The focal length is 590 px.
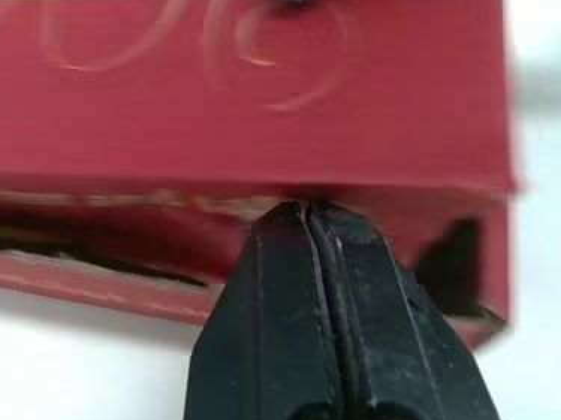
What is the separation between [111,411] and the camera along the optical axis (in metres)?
0.149

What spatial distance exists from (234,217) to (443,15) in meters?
0.050

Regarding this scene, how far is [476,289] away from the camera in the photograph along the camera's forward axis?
104 mm

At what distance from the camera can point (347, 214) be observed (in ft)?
0.294

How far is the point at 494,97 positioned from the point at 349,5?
0.031 metres

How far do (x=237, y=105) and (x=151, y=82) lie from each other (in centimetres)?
2.1

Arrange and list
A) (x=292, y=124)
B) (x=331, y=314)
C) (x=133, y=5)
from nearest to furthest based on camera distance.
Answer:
(x=331, y=314) → (x=292, y=124) → (x=133, y=5)

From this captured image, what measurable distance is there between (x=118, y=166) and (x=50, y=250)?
0.045 meters

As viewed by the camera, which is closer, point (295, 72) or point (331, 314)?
point (331, 314)

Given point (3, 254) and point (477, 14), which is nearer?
point (477, 14)

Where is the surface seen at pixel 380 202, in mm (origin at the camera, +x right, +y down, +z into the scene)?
(15, -1, 90)

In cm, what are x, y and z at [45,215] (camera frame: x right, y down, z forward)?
(-4.7, 0.1, 11.6)

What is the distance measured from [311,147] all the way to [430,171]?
18mm

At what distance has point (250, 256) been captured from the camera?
0.082 meters

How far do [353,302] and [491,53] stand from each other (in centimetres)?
5.0

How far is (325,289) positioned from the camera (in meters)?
0.075

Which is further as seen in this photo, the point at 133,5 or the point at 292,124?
the point at 133,5

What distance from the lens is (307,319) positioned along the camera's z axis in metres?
0.068

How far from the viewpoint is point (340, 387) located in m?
0.063

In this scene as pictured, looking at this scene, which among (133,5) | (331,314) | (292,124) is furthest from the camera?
(133,5)

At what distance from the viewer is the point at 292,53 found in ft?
0.327

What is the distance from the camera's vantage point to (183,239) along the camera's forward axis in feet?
0.384

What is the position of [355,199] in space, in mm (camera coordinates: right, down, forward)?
(11, -2, 90)
